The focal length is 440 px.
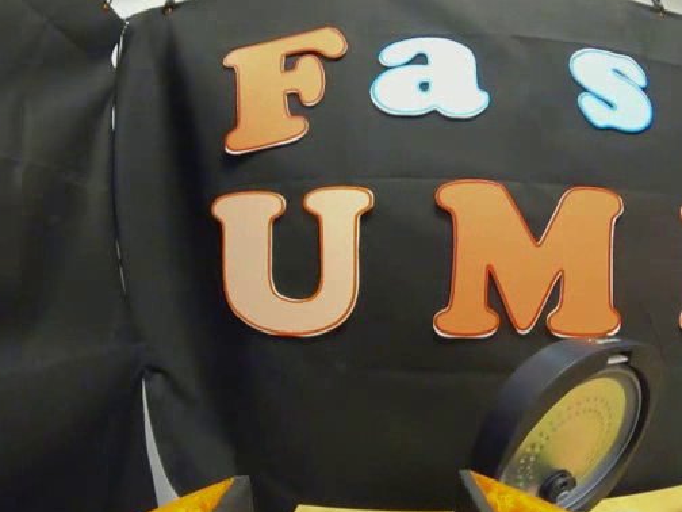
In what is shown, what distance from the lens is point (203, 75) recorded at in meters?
0.879

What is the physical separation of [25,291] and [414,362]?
0.714 metres

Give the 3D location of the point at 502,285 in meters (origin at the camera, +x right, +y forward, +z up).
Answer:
(0.289, 0.734, -0.055)

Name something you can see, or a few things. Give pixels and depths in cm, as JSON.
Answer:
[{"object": "open rice cooker", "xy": [571, 434], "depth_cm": 33.3}]

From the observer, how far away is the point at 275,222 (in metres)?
0.832

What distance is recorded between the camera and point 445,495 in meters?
0.732

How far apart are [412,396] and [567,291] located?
1.204ft

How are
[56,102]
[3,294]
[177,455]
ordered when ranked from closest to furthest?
[3,294] → [56,102] → [177,455]

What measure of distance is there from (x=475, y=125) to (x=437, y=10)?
0.357m

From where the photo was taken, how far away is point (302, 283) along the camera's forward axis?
0.816m

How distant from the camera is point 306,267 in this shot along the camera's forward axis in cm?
81.5

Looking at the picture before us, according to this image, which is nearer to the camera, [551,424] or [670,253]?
[551,424]

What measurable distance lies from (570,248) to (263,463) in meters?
0.822

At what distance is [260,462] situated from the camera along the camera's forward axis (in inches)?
33.74

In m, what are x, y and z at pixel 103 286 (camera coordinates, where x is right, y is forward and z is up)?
(-0.504, 0.819, -0.062)

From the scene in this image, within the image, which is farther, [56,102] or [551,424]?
[56,102]

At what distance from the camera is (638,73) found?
734mm

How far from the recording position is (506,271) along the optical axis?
28.91 inches
